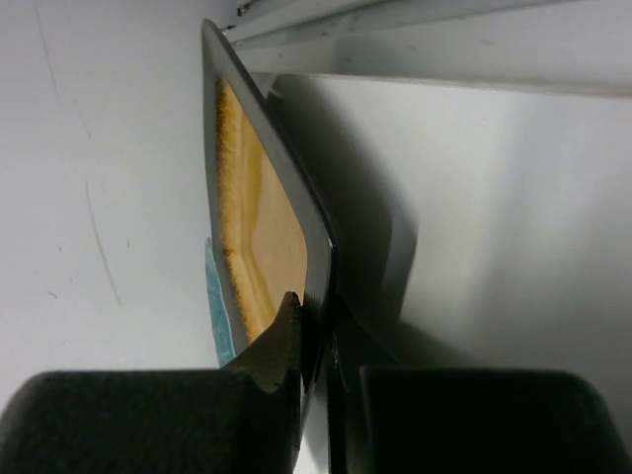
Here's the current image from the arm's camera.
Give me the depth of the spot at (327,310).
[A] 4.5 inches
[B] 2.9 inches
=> A
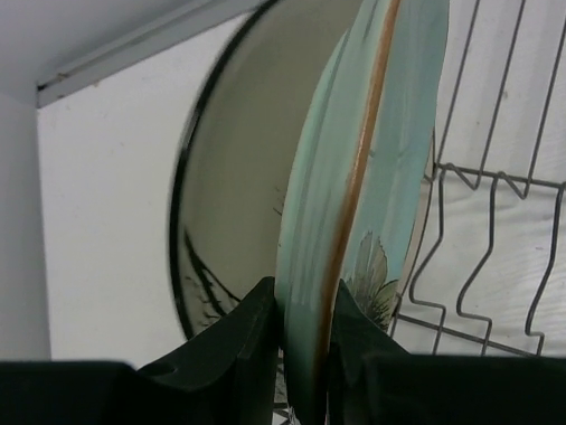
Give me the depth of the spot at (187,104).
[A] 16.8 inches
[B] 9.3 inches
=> A
